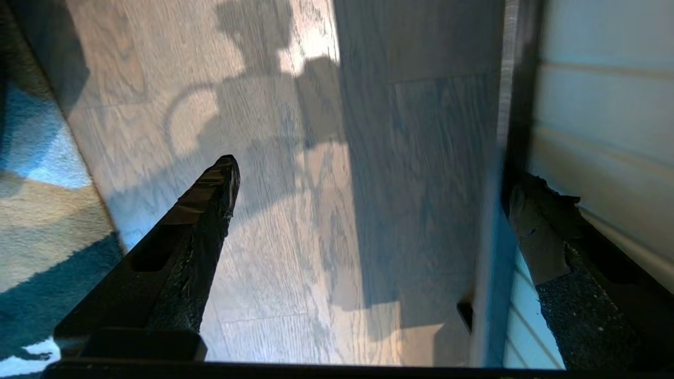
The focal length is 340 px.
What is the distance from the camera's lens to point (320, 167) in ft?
1.348

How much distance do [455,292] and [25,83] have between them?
0.584 meters

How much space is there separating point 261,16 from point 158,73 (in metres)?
0.126

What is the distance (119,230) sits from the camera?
0.423 meters

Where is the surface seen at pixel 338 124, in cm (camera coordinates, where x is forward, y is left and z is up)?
(39.3, 0.0, 7.6)

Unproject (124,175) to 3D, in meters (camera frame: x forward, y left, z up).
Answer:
(0.398, 0.252, 0.018)

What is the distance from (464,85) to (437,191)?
0.430ft

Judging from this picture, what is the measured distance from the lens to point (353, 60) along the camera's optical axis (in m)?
0.366

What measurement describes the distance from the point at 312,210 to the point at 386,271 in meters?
0.142

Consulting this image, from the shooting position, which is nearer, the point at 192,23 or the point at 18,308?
the point at 192,23

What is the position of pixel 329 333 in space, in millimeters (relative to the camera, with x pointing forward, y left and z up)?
(518, 14, -219)

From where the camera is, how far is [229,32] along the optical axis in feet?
1.142

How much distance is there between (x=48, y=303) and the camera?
1.488ft

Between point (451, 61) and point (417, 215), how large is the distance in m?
0.190

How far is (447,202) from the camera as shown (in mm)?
442

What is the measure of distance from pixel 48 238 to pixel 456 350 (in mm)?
603

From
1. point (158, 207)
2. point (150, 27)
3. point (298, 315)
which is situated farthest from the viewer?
point (298, 315)

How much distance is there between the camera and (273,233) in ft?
1.453

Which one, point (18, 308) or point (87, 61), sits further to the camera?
point (18, 308)

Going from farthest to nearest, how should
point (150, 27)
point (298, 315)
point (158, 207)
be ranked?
point (298, 315), point (158, 207), point (150, 27)

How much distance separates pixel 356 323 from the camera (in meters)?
0.513

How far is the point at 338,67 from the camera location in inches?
14.50

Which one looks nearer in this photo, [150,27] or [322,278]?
[150,27]
